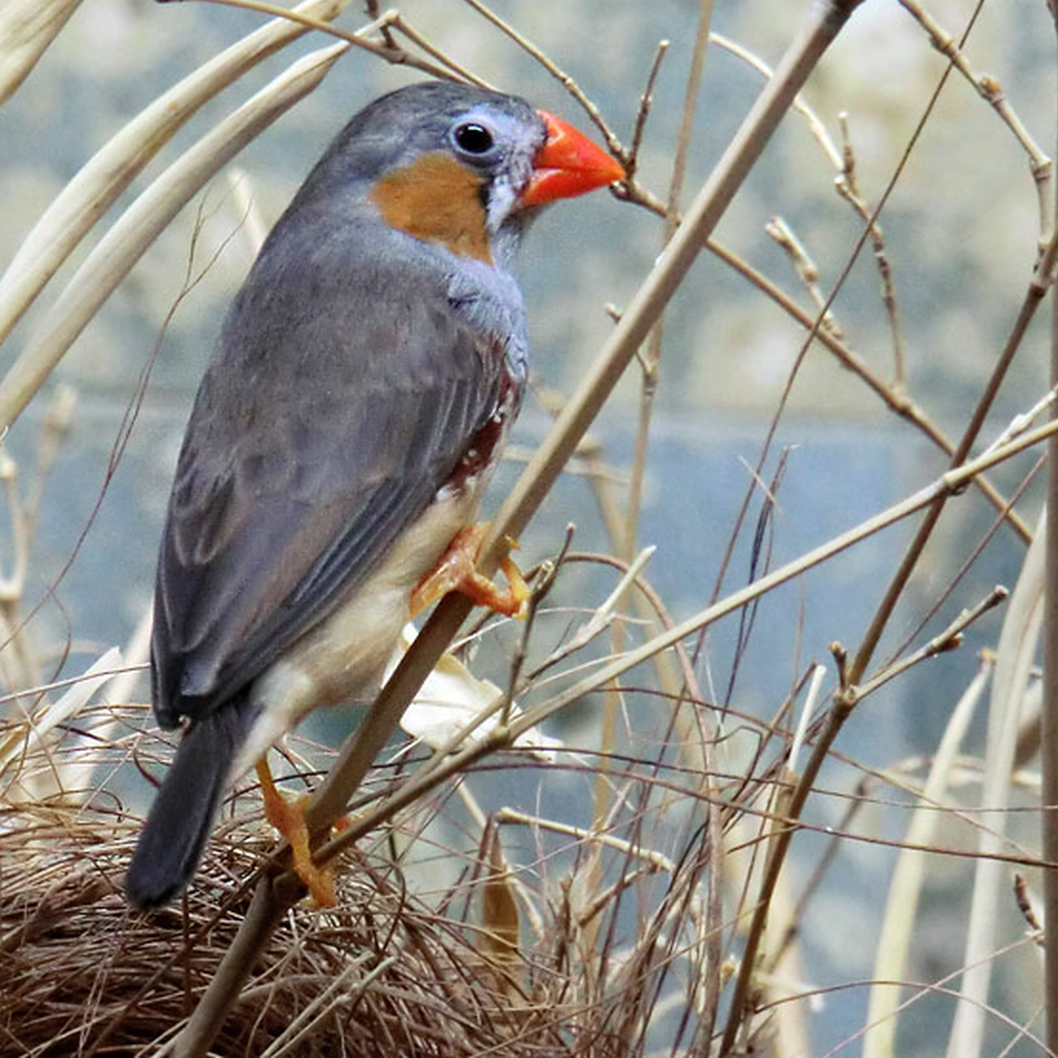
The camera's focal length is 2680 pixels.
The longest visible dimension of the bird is 98 millimeters.
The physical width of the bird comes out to 41 millimeters.
